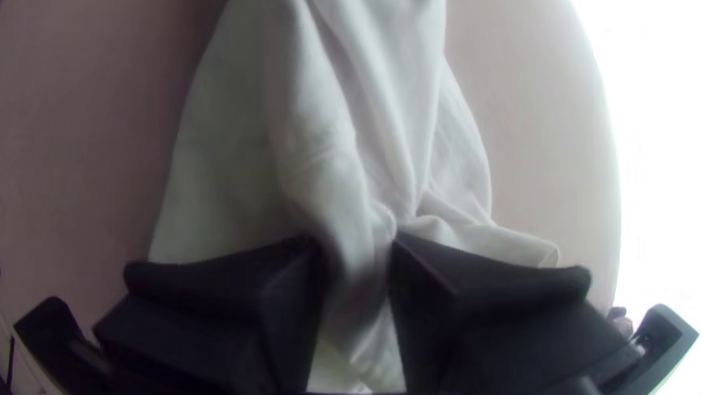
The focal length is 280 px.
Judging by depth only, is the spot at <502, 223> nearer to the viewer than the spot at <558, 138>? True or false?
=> True
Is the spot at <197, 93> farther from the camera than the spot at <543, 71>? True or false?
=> False
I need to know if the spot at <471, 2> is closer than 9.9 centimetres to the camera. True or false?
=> False
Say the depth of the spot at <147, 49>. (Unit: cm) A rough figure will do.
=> 10
